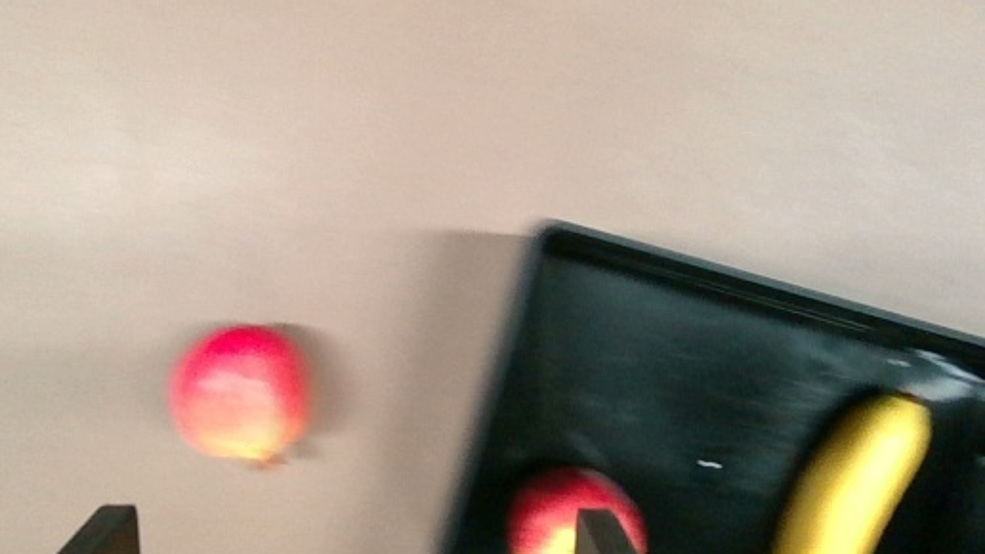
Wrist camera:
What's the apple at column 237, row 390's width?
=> 7.7cm
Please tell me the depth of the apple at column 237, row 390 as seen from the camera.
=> 40.7cm
